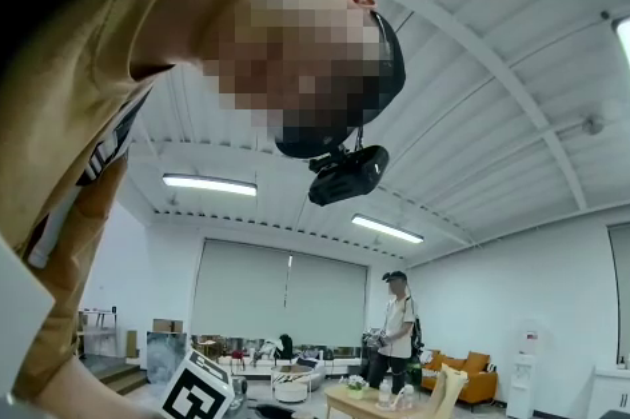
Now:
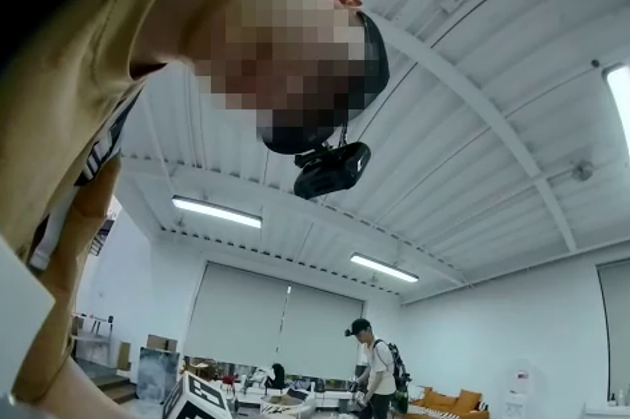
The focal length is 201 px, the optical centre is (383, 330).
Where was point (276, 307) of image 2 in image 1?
[279, 279]
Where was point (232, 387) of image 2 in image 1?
[242, 361]
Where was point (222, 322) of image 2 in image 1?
[226, 298]
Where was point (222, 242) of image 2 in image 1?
[218, 217]
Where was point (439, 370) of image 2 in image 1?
[447, 332]
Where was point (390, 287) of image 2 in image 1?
[394, 250]
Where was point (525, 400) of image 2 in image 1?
[534, 361]
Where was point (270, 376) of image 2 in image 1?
[278, 348]
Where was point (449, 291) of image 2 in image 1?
[455, 252]
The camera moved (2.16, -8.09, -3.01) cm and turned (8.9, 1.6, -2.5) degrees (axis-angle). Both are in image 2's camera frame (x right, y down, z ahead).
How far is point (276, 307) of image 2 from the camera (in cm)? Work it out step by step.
Match in image 1: (279, 279)
Lens distortion: too large to triangulate
Depth by eye ≈ 371.3 cm
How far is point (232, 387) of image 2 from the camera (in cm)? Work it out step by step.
Match in image 1: (242, 361)
Lens distortion: too large to triangulate
Depth by eye ≈ 294.2 cm
